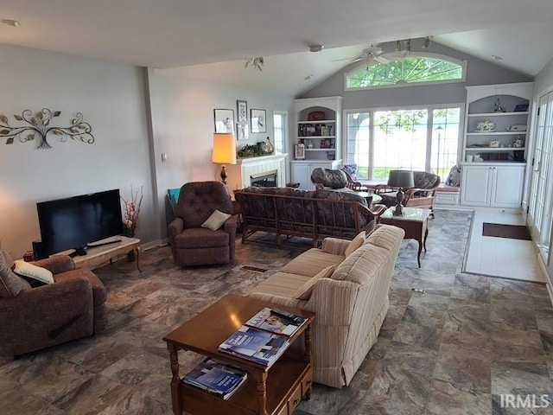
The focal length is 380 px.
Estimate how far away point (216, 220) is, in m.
4.926
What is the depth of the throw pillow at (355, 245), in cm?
301.6
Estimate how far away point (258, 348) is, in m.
1.862
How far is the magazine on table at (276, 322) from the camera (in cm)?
207.4
